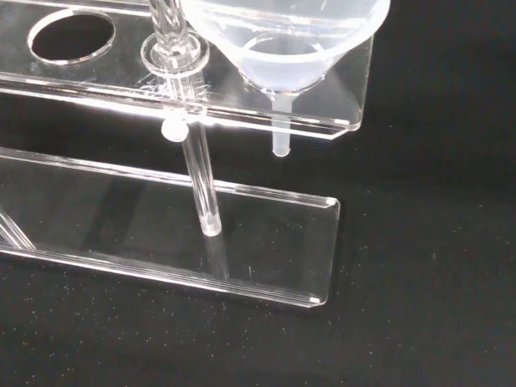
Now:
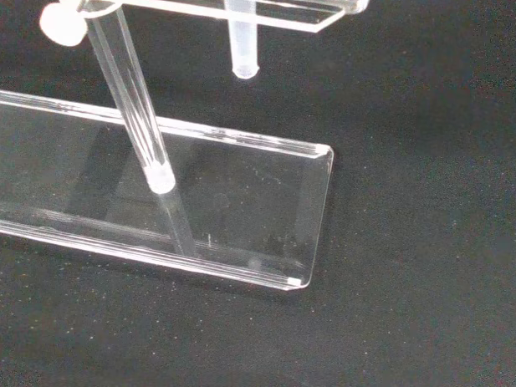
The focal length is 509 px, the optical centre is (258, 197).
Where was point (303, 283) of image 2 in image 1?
[321, 301]
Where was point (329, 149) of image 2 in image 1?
[336, 201]
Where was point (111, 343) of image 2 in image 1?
[180, 348]
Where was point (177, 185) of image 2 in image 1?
[223, 229]
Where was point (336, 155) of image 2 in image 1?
[342, 205]
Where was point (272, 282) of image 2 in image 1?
[297, 301]
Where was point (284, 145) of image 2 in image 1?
[302, 198]
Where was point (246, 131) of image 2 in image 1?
[271, 188]
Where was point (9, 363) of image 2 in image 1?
[104, 364]
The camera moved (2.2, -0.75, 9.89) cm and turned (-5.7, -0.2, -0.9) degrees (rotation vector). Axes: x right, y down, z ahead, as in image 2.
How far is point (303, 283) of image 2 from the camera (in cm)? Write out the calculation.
In image 1: (321, 301)
Lens distortion: small
Without the rotation = (321, 301) rotated by (5.7, 0.2, 0.9) degrees = (321, 250)
Shift in y = 250 - 283 = -33 px
Pixels from centre = 250 - 197 = 53 px
Depth = (focal length * move down - pixels from centre * move ahead) / shift = (509 * (-0.75) - 53 * 9.89) / (-33) = (-381.75 - 524.17) / (-33) = -905.92 / (-33) = 27.5 cm
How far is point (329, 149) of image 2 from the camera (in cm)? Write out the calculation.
In image 1: (336, 201)
Lens distortion: small
Without the rotation = (336, 201) rotated by (5.7, 0.2, 0.9) degrees = (338, 151)
Shift in x = 338 - 329 = 9 px, too small to triangulate
Depth ~ 32.7 cm
